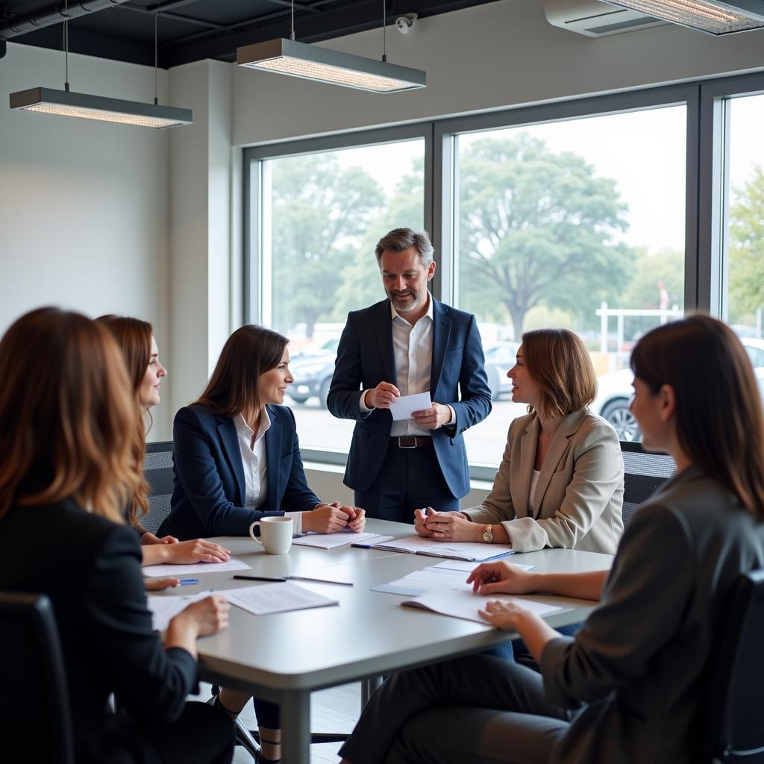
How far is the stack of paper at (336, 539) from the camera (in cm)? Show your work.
Edge pixels: (292, 543), (392, 536)
Real size ~ 28.1 cm
Size in pixels = sqrt((392 - 292)**2 + (543 - 536)**2) = 100 px
Focal length ~ 1020 px
Distance = focal length * real size / size in pixels = 1020 * 28.1 / 100 = 286.6 cm
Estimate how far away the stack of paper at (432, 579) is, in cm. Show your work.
Edge pixels: (374, 587), (470, 575)
Real size ~ 22.1 cm
Size in pixels = sqrt((470 - 374)**2 + (587 - 575)**2) = 97 px
Distance = focal length * real size / size in pixels = 1020 * 22.1 / 97 = 232.4 cm
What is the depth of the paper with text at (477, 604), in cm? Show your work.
Edge pixels: (401, 604), (560, 608)
Real size ~ 33.1 cm
Size in pixels = sqrt((560 - 401)**2 + (608 - 604)**2) = 159 px
Distance = focal length * real size / size in pixels = 1020 * 33.1 / 159 = 212.3 cm
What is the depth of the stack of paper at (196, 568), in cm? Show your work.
Edge pixels: (142, 572), (247, 564)
Real size ~ 25.1 cm
Size in pixels = sqrt((247 - 142)**2 + (572 - 564)**2) = 105 px
Distance = focal length * real size / size in pixels = 1020 * 25.1 / 105 = 243.8 cm
